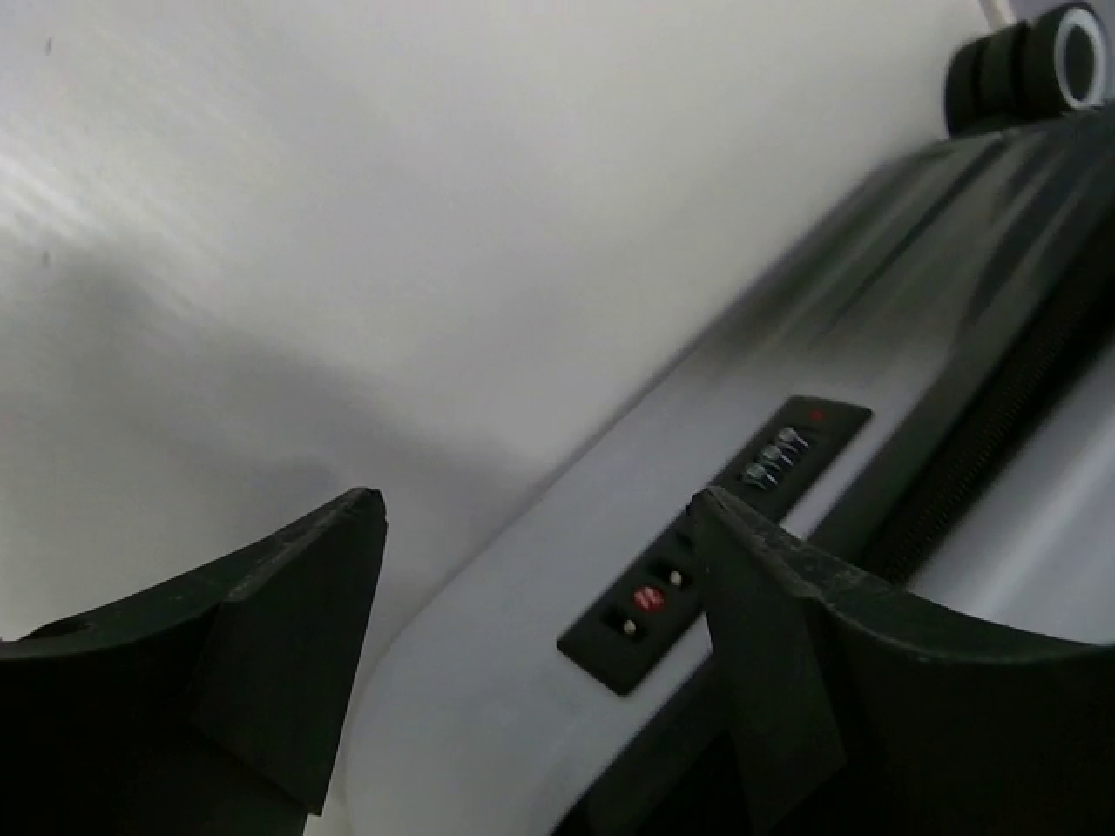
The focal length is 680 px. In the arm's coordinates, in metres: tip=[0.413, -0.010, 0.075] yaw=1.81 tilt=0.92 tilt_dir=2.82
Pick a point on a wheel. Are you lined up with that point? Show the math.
Wheel: at (1028, 61)
Where the gripper would land, going straight down: (414, 456)
Offset right in the picture ≈ 0.297 m
Offset up in the picture ≈ 0.160 m
Picture right, in the arm's axes = (cos(yaw), sin(yaw)) = (cos(1.81), sin(1.81)) = (-0.237, 0.972)
Picture up, in the arm's axes = (-sin(yaw), cos(yaw)) = (-0.972, -0.237)
Move = offset right × picture right + offset up × picture up = 0.297 × (-0.237, 0.972) + 0.160 × (-0.972, -0.237) = (-0.226, 0.251) m
Target = tip + move = (0.413, -0.010) + (-0.226, 0.251) = (0.187, 0.241) m
Length of the move = √((-0.226)² + 0.251²) = 0.338 m
Lined up (within 0.02 m)? 0.338 ≥ 0.02, so no
